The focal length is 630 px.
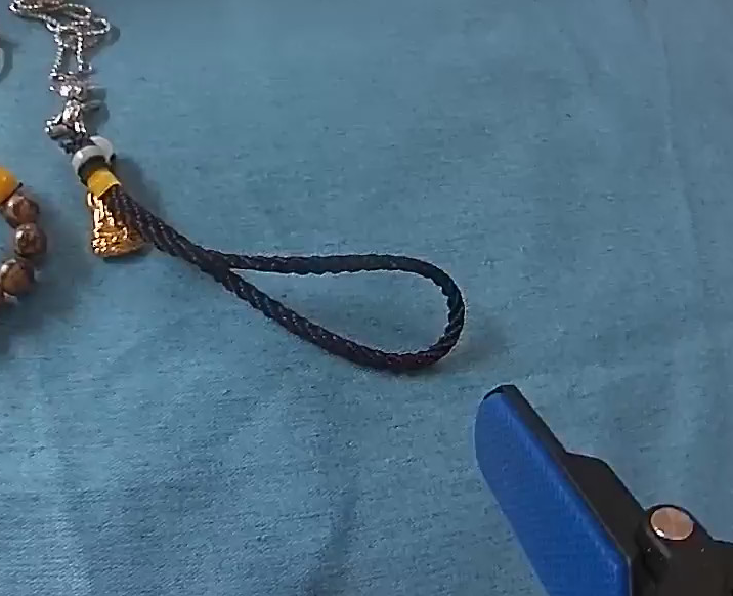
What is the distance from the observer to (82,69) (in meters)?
0.21

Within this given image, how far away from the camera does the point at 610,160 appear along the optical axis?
25.5 centimetres

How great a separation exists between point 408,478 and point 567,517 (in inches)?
3.46

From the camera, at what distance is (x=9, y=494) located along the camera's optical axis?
0.14 metres

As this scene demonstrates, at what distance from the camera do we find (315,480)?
0.537ft

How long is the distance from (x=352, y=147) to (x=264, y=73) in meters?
0.05

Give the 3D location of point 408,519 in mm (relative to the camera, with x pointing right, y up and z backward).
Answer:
(14, -60, -165)

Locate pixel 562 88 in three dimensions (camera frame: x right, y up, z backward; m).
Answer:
(0.094, 0.092, -0.271)

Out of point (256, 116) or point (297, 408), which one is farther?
point (256, 116)

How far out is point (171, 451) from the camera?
6.19 inches

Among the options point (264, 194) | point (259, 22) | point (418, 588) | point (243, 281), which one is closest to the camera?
point (418, 588)

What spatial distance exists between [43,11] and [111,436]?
0.18 meters

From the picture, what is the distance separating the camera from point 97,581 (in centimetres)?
13.6

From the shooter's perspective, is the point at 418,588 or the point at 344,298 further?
the point at 344,298

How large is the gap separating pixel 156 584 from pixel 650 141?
267mm

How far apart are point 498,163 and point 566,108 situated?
0.06 metres

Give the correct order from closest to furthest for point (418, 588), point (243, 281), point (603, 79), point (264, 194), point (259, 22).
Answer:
1. point (418, 588)
2. point (243, 281)
3. point (264, 194)
4. point (259, 22)
5. point (603, 79)

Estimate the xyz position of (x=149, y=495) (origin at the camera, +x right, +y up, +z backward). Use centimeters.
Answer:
(-5.3, -5.2, -15.0)

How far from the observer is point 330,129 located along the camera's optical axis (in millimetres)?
223

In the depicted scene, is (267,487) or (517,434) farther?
(267,487)

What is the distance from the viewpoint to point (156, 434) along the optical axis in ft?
0.52

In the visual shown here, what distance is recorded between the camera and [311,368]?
0.18 metres
